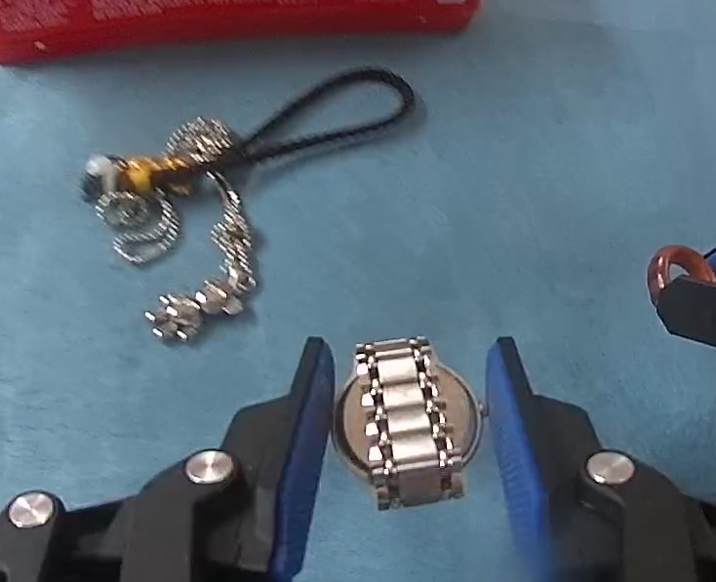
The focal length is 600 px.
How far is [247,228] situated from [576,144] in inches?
6.01

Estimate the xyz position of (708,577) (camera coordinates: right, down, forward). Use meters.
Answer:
(0.045, 0.040, 0.064)

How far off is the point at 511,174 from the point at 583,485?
186mm

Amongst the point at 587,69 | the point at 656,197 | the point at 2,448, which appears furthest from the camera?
the point at 587,69

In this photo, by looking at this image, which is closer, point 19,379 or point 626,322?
point 19,379

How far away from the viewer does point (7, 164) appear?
0.675 feet

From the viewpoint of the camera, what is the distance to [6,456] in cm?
16.3

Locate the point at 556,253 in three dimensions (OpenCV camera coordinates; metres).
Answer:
(0.078, -0.014, 0.228)

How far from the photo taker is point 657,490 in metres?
0.070

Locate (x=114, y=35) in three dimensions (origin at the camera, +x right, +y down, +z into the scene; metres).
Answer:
(-0.110, -0.108, 0.232)

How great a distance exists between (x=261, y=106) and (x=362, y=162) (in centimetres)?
4.9

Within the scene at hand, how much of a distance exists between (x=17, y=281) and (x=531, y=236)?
19.4cm

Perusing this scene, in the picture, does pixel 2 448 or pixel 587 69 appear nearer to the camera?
pixel 2 448

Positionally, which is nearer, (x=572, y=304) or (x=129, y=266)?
(x=129, y=266)

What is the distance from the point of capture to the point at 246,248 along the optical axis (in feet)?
0.679

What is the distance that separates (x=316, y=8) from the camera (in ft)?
0.809

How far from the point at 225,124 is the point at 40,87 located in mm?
89

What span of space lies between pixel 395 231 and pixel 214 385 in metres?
0.087

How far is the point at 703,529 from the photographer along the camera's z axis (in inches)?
2.60

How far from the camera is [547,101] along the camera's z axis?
10.43 inches

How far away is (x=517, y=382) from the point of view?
0.102 metres

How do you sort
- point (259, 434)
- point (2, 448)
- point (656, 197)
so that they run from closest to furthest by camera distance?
point (259, 434) < point (2, 448) < point (656, 197)

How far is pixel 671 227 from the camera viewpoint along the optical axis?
243 mm
